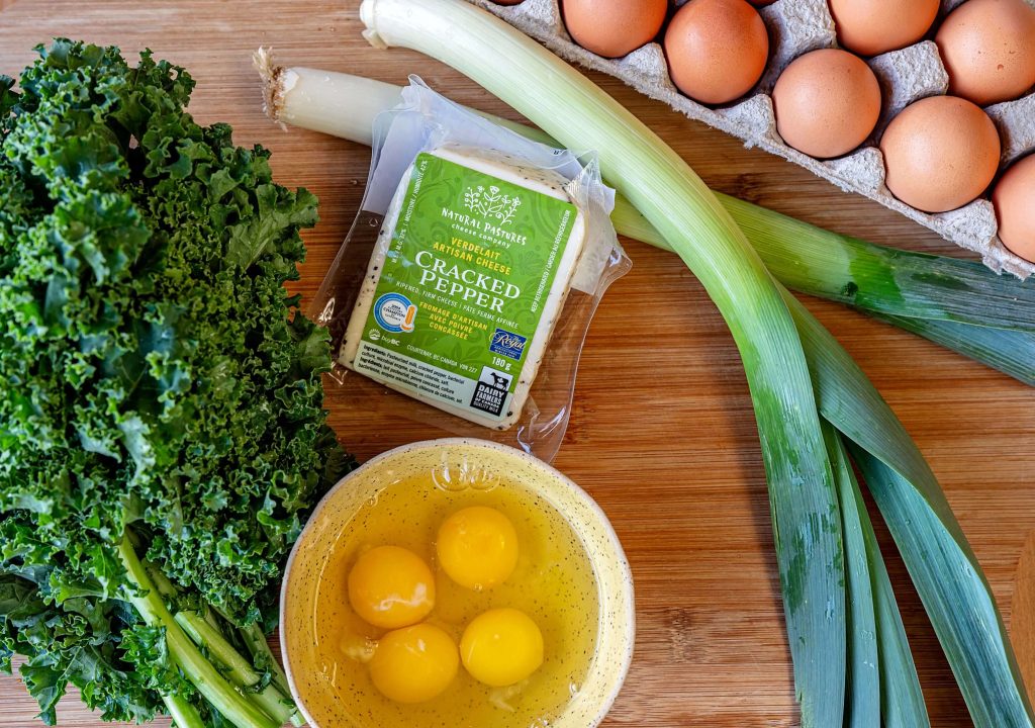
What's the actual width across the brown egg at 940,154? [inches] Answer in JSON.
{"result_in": 1.8}

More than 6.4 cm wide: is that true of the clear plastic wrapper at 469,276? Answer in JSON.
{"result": true}

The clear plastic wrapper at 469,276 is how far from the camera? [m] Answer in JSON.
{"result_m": 0.482}

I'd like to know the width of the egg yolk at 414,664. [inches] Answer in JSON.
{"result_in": 1.4}

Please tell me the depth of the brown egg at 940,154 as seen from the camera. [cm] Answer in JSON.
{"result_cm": 45.4}

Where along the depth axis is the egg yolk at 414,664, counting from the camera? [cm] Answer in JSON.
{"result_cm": 46.0}

